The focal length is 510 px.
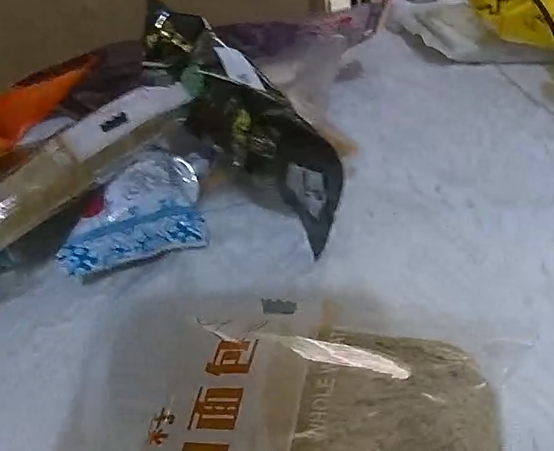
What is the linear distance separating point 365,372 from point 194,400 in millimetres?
39

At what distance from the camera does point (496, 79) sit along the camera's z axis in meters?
0.30

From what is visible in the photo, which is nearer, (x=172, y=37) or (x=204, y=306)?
(x=204, y=306)

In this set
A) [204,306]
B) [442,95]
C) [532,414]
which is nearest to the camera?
[532,414]

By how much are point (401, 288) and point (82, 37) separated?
26.4cm

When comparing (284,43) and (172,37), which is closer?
(172,37)

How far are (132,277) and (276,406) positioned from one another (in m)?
0.11

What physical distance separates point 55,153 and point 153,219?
0.05 meters

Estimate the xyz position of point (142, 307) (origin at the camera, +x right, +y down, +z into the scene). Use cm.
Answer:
(-4.9, 2.9, 18.3)

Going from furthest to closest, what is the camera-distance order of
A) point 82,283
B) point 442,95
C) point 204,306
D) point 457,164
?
1. point 442,95
2. point 457,164
3. point 82,283
4. point 204,306

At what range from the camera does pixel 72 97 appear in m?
0.23

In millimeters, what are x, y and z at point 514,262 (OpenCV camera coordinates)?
(85, 10, 172)

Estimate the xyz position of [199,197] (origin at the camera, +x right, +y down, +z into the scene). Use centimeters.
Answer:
(-3.3, -1.2, 21.9)

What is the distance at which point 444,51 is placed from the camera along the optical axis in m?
0.32

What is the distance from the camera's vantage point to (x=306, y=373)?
109mm

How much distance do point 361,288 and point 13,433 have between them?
12.9 centimetres

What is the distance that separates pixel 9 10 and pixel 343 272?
0.30 m

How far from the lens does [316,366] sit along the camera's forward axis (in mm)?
110

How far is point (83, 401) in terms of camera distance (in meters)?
0.15

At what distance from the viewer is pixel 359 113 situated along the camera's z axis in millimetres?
278

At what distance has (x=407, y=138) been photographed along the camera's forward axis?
0.821 ft

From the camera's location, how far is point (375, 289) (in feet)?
0.56

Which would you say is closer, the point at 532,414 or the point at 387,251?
the point at 532,414
